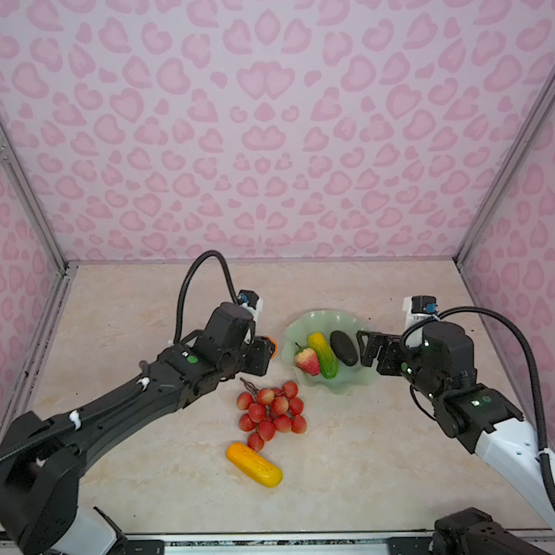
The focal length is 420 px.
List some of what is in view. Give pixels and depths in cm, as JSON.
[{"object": "yellow orange mango", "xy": [253, 463], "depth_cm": 82.9}, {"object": "red lychee bunch", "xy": [267, 412], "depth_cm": 89.6}]
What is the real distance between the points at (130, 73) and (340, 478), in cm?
94.0
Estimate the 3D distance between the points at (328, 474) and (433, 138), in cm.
79.7
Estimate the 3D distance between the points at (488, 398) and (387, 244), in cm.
73.1
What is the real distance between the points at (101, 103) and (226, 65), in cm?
28.6
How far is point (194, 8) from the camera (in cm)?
79.8
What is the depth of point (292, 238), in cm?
121.4
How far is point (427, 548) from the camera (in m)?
0.75
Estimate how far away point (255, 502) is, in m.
0.82
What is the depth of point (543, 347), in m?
0.96
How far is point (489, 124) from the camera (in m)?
0.96
